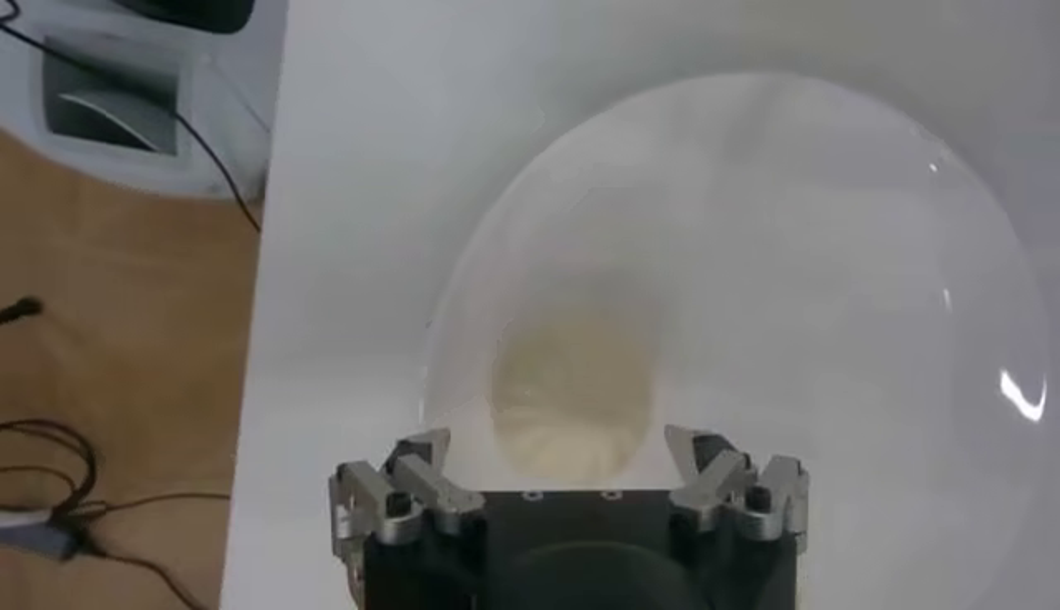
Q: distance between the plate at (827,249) and the bun at (567,390)? Answer in a sentence.
The distance is about 15.0 cm.
I'd like to know the width of the bun. Tell me briefly.
Maybe 8.0 cm.
